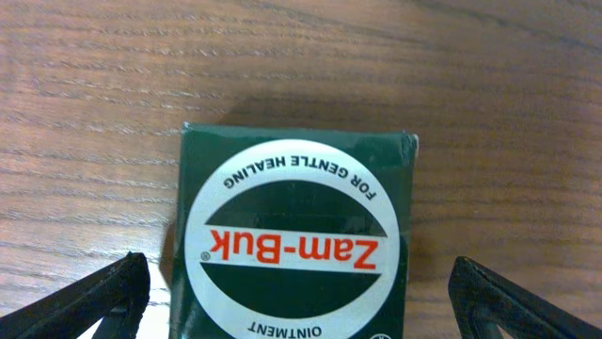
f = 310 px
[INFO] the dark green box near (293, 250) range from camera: 8 cm
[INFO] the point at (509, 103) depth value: 11 cm
